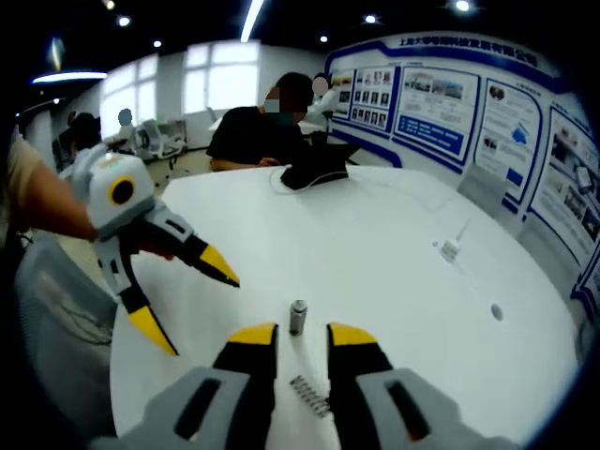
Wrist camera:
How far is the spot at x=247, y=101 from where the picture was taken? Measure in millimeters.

I'd say 3485 mm.

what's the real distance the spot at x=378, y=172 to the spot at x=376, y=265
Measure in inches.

Roughly 21.5 in in a straight line.

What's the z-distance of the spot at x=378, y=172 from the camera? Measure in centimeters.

Estimated at 72.4 cm.

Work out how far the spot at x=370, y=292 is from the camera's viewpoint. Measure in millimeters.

Close to 256 mm.

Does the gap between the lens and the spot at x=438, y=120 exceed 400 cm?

No

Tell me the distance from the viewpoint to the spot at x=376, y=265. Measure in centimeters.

29.9 cm or so.

